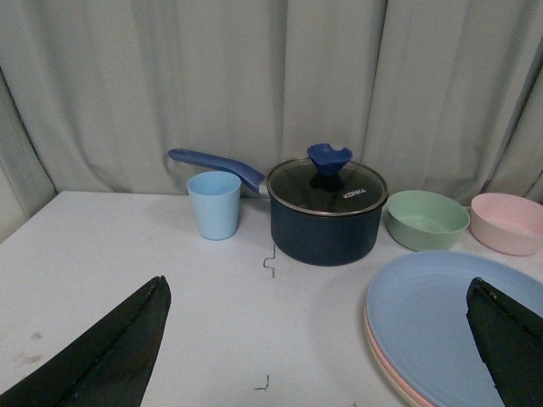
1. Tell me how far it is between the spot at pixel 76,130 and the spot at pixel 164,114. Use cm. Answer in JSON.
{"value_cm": 15.1}
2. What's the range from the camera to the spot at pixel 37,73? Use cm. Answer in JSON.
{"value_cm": 52.3}
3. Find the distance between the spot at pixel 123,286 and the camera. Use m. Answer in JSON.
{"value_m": 0.470}
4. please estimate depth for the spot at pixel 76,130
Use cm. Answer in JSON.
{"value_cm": 58.9}
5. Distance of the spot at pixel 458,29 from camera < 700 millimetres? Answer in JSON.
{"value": true}
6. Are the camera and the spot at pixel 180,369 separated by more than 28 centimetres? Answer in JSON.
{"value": true}
